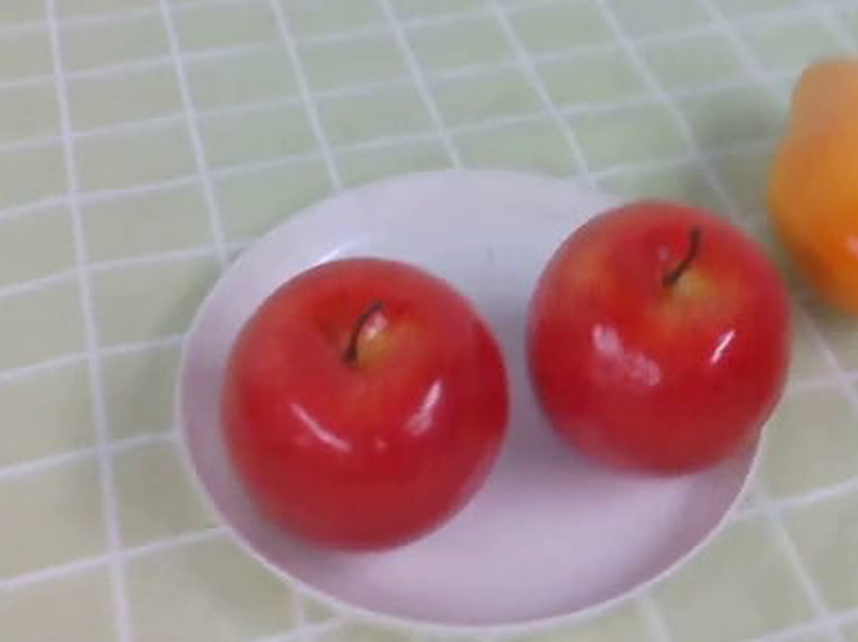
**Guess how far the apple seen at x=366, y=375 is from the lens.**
14.0 inches.

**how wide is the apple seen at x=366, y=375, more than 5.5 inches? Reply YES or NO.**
NO.

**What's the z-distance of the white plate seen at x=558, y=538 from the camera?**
15.8 inches.

